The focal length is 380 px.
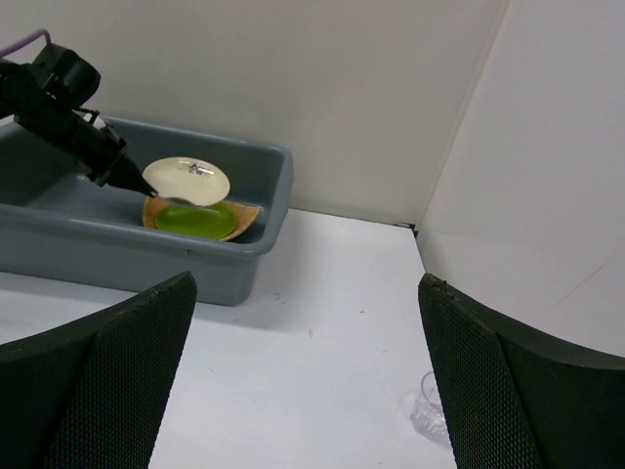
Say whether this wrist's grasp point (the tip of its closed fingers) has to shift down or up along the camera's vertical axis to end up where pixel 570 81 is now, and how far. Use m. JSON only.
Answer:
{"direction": "up", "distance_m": 0.210}

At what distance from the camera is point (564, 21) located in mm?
510

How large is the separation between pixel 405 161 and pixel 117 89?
620 mm

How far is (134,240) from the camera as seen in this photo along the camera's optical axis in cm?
52.1

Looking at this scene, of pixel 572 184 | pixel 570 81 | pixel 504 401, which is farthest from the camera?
pixel 570 81

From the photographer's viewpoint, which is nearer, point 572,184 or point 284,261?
point 572,184

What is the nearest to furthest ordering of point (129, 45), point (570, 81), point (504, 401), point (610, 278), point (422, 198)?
point (504, 401) < point (610, 278) < point (570, 81) < point (129, 45) < point (422, 198)

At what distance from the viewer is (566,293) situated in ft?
1.409

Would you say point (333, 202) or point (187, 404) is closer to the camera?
point (187, 404)

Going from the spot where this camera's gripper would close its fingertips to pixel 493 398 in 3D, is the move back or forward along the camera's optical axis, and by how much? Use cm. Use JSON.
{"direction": "back", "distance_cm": 6.5}

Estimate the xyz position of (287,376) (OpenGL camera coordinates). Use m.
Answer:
(-0.047, -0.201, -0.532)

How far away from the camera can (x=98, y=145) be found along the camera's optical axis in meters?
0.560

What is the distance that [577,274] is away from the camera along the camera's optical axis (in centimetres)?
41.9

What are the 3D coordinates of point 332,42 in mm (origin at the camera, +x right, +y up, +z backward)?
(21, 352, -709)

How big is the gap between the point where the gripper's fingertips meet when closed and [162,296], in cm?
5.3

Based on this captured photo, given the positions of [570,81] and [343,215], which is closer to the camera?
[570,81]

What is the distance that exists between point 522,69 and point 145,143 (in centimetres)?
71.7

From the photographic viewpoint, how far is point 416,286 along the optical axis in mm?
743

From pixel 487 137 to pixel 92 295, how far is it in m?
0.702

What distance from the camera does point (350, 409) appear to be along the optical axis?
1.670 feet

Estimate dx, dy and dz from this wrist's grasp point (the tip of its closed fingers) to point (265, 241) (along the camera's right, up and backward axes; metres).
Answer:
(-0.072, 0.005, -0.383)

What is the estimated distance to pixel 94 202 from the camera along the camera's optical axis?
76.8 cm

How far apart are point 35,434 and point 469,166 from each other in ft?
2.470

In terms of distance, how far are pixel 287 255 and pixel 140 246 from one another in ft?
0.948

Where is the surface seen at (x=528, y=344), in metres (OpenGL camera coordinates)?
(0.043, -0.024, -0.080)

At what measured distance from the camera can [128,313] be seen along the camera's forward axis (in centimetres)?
10.0

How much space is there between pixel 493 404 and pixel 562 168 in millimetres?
480
